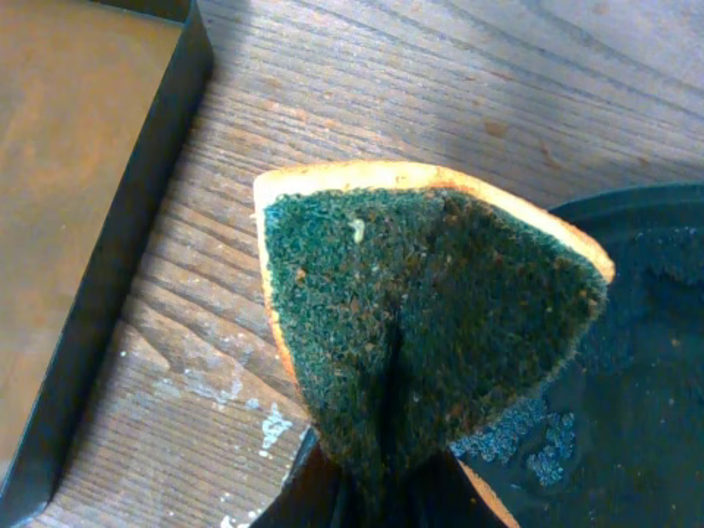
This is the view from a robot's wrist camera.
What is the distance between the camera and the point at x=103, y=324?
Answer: About 0.221 m.
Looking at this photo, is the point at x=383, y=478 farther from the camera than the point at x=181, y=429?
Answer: No
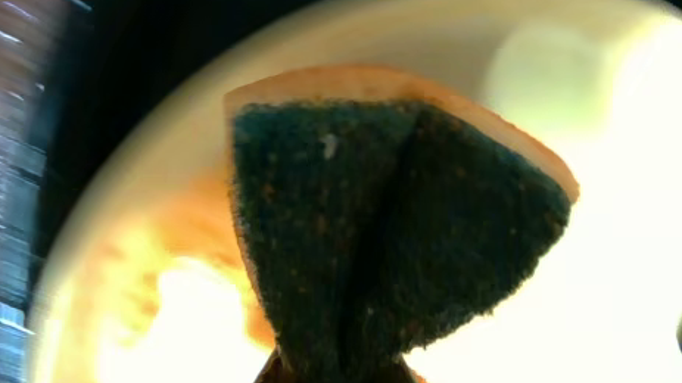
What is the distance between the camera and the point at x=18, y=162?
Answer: About 0.097 m.
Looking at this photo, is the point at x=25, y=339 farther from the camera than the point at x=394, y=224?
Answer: Yes
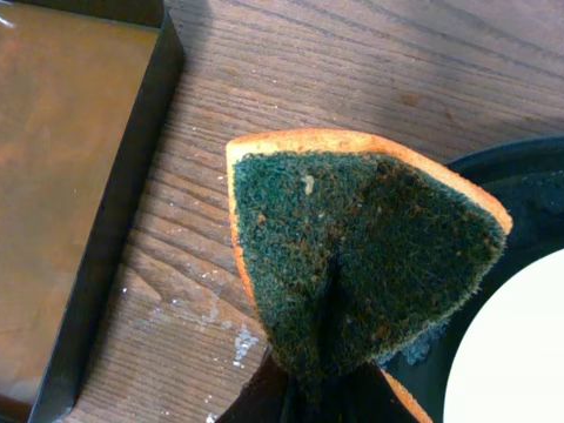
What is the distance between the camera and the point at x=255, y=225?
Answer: About 0.069 m.
